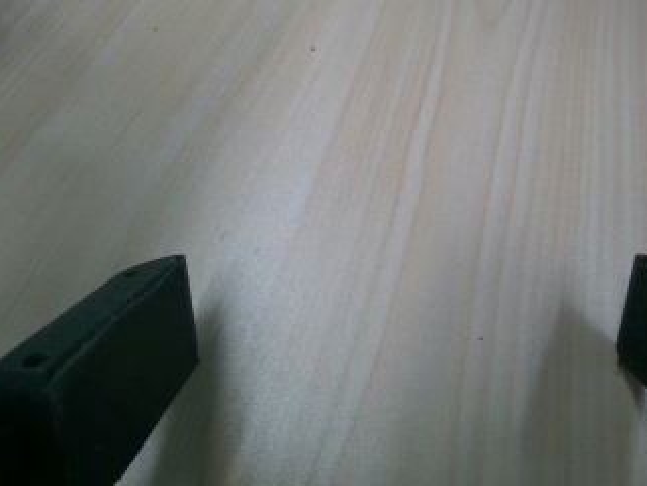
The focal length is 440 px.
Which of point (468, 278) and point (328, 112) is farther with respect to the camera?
point (328, 112)

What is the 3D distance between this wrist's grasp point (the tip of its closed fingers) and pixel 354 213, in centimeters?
1.9

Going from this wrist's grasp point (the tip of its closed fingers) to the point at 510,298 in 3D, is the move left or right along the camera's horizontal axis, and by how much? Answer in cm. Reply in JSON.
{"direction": "right", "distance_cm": 2.5}

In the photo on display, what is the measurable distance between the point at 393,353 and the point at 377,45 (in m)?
0.100

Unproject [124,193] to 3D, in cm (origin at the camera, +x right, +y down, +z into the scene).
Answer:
(-5.3, -1.3, 12.1)

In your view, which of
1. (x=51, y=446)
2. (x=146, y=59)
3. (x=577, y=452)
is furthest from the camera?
(x=146, y=59)

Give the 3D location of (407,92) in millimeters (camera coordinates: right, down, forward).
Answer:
(26, -46, 132)

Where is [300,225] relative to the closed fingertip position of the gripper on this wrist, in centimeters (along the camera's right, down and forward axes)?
(-2.5, -1.2, 0.2)

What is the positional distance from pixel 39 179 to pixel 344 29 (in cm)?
10.2

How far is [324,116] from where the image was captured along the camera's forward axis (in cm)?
13.0

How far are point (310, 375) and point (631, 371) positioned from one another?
0.229ft

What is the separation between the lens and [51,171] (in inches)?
4.97

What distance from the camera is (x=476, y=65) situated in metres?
0.136

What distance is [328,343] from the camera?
100mm

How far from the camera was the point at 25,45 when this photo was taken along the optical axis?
0.493 feet

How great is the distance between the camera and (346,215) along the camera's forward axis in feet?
0.374

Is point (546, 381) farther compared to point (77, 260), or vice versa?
point (77, 260)

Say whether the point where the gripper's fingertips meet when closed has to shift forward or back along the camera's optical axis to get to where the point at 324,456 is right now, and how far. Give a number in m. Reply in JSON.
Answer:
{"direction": "back", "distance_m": 0.023}

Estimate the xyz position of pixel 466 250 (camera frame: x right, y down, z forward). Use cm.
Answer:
(3.6, 0.2, 10.7)

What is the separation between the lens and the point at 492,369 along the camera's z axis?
9.4 centimetres

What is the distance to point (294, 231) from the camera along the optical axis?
0.371 feet

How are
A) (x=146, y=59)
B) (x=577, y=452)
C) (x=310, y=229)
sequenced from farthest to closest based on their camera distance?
1. (x=146, y=59)
2. (x=310, y=229)
3. (x=577, y=452)

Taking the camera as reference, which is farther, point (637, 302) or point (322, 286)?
point (322, 286)

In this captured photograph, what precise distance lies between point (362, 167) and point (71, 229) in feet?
0.252

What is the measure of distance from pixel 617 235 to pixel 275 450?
0.319ft

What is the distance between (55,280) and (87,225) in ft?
0.051

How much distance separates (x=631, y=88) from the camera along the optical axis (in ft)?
0.420
